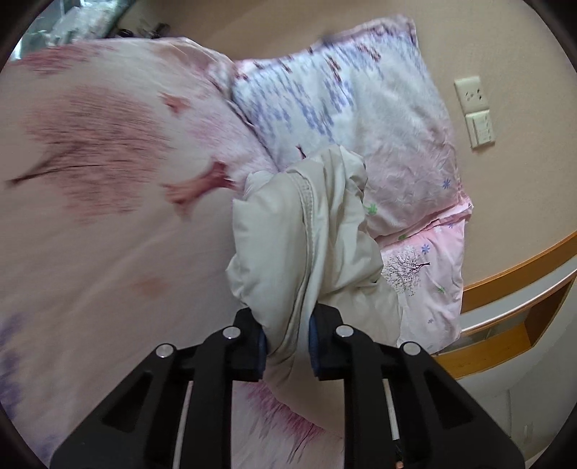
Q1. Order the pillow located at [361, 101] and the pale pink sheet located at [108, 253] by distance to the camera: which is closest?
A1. The pale pink sheet

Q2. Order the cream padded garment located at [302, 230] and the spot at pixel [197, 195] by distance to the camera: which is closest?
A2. The cream padded garment located at [302, 230]

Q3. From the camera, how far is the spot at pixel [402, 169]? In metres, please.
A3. 0.363 metres

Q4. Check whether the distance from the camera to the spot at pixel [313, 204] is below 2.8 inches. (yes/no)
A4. No

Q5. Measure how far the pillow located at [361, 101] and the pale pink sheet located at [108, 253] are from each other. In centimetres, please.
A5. 39.4 centimetres

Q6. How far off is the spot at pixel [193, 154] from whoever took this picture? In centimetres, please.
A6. 20.3 centimetres

